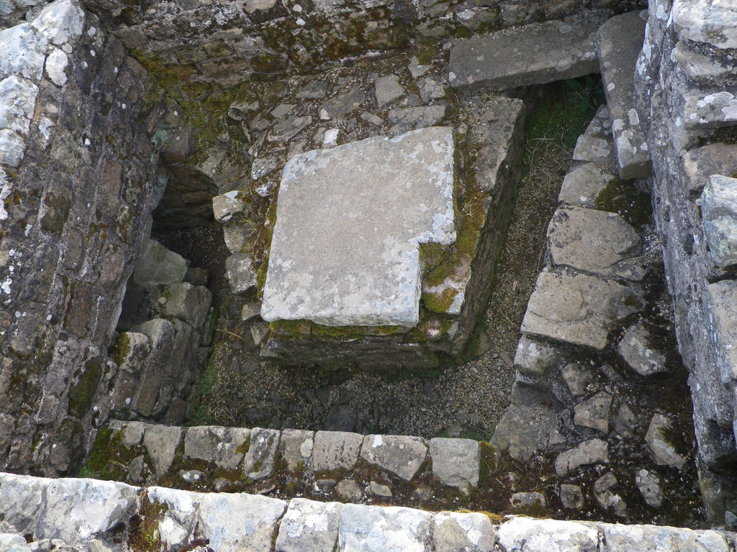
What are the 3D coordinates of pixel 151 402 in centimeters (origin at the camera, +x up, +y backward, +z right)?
(-78, -334, -134)

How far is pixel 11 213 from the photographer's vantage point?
2666 mm

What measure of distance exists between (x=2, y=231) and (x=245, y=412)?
1.71 m

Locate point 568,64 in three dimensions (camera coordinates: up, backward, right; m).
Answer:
(1.23, -3.14, 1.16)

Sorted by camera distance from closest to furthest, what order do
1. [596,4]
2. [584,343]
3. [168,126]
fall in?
[584,343] < [596,4] < [168,126]

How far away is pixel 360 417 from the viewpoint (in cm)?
326

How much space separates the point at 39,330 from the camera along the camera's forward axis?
8.96 ft

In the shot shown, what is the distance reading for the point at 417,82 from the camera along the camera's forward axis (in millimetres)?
3486

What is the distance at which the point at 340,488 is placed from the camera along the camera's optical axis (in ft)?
8.34

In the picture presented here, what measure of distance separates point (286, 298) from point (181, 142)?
170cm

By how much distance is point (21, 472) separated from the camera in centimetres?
260

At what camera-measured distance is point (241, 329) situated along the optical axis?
12.2ft

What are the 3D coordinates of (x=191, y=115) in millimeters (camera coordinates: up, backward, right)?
(1187, -3988, -1304)

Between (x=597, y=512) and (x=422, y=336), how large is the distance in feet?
3.65

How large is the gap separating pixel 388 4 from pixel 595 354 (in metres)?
2.37

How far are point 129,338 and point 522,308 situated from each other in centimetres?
235

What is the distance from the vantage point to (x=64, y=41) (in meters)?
3.08

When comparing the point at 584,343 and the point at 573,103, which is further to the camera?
the point at 573,103

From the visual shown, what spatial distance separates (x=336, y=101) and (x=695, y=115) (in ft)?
7.36

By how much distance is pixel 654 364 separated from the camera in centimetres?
244

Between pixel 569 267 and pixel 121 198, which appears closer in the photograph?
pixel 569 267

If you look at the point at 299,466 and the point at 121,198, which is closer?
the point at 299,466

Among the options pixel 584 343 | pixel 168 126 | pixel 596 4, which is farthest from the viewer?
pixel 168 126
